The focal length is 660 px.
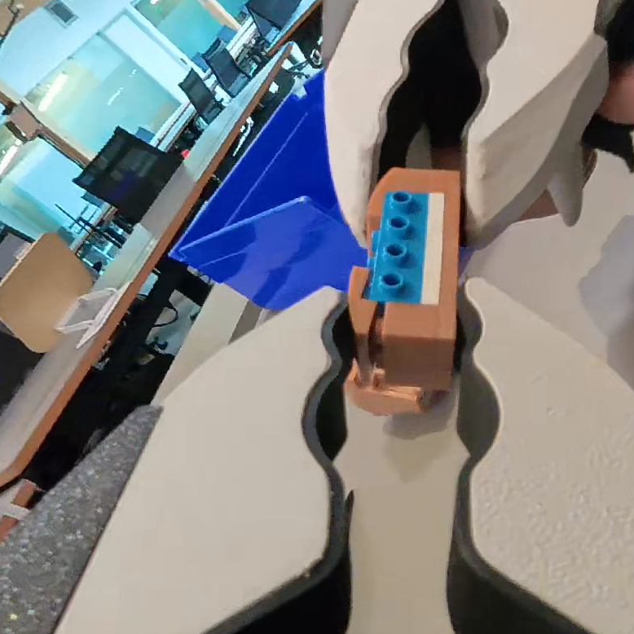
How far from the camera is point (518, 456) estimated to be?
82 millimetres

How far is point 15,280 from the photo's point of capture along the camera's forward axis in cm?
202.4

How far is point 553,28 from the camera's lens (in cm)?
14.9

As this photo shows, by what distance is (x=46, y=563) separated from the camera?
75 millimetres

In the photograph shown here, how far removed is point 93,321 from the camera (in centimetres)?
213.5

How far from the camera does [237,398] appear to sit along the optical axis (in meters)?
0.097

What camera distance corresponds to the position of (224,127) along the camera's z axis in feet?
9.691

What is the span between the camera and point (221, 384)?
10.1cm
